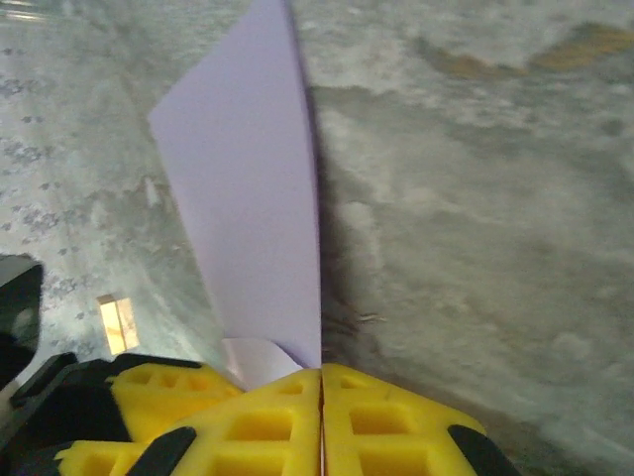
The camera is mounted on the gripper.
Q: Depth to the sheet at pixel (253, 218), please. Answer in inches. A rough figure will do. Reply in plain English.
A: It's about 5 inches away.
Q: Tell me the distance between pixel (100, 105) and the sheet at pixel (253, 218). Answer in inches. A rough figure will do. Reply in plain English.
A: ~8 inches
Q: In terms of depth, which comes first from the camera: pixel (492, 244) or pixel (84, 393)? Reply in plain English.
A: The closer one is pixel (492, 244).
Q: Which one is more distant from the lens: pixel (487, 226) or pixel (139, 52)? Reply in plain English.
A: It's pixel (139, 52).
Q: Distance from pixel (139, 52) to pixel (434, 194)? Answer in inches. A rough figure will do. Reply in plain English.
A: Approximately 7 inches.
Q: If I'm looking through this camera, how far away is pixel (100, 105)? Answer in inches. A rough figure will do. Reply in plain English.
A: Depth: 11 inches.
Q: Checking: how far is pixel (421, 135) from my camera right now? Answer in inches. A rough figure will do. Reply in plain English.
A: Pixel (421, 135) sits about 3 inches away.
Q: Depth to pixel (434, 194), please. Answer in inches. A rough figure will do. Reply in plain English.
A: It's 3 inches away.
